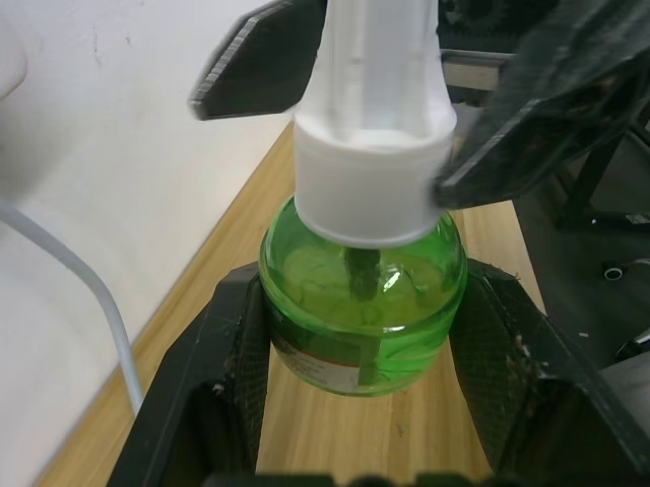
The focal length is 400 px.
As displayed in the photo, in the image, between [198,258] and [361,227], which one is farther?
[198,258]

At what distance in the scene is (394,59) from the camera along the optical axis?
54 millimetres

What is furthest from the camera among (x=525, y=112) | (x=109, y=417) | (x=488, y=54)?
(x=109, y=417)

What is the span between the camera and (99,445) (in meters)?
0.239

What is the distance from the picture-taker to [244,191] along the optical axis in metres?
0.450

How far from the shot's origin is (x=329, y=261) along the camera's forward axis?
2.74 inches

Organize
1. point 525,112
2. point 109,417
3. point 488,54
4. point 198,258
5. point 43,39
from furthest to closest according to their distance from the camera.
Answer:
point 198,258, point 109,417, point 43,39, point 488,54, point 525,112

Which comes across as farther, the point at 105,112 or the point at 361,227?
the point at 105,112

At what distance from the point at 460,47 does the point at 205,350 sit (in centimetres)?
9.3

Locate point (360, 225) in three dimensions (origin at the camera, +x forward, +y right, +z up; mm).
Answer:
(62, 5, 2)

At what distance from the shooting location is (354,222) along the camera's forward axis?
6.2 centimetres

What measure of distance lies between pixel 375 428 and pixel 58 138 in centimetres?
24.5

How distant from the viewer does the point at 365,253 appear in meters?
0.068

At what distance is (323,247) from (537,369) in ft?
0.124

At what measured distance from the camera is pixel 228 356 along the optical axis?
2.43 inches

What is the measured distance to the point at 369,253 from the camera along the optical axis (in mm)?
68

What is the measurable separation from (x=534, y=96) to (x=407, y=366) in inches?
2.07

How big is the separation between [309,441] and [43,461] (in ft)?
0.502

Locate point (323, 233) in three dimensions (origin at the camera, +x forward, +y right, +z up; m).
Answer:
(0.066, 0.000, 0.001)

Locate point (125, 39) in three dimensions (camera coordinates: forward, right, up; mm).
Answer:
(247, -124, 126)

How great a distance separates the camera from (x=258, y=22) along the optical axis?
0.092m

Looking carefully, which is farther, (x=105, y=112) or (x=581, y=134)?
(x=105, y=112)
